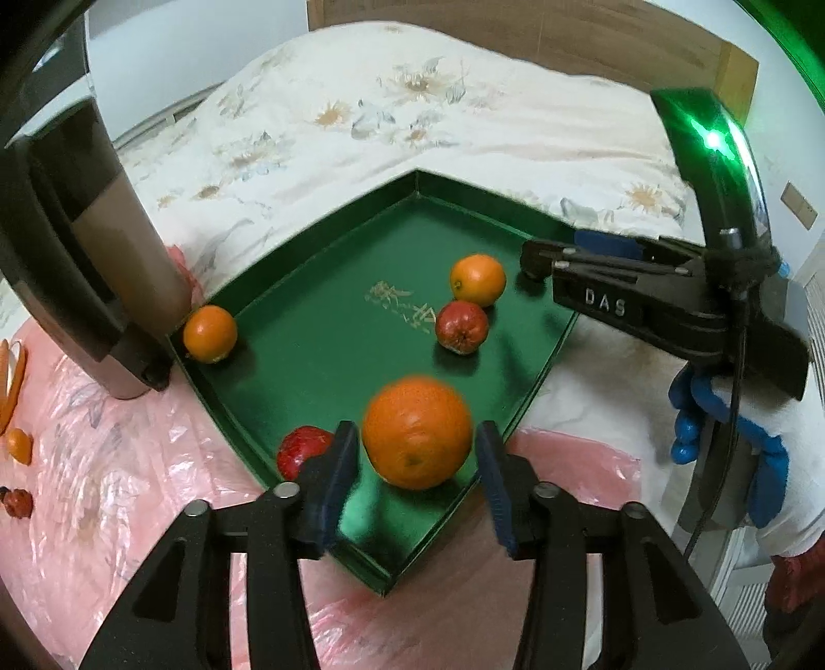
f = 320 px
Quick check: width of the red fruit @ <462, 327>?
Around 32 mm across.
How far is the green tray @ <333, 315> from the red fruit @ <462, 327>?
The distance is about 97 mm.
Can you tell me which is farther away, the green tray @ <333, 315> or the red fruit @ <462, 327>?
The green tray is the farther one.
